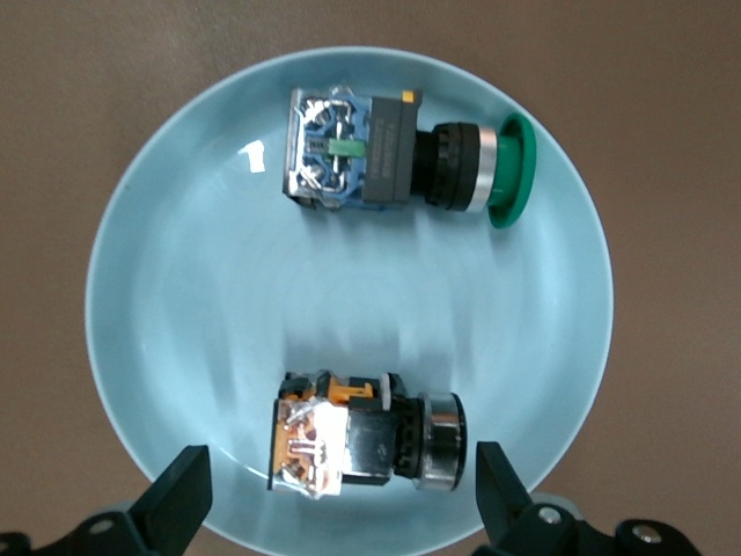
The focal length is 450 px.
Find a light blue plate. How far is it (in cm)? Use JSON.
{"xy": [225, 286], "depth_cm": 16.7}
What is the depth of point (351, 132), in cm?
13.9
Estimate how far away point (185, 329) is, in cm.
16.7
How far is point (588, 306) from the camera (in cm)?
17.0
